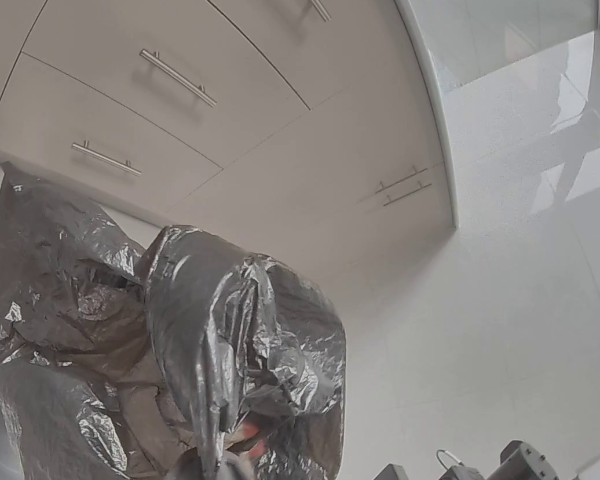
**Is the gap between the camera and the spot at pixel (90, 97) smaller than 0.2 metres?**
Nope.

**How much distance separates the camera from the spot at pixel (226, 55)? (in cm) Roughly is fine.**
44 centimetres.

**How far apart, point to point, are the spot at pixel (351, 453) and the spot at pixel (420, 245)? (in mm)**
830 millimetres.

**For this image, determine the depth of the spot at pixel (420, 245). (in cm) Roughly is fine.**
118 centimetres.

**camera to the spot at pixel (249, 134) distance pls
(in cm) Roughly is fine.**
59 centimetres.

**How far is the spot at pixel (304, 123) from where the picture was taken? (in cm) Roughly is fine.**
60 centimetres.

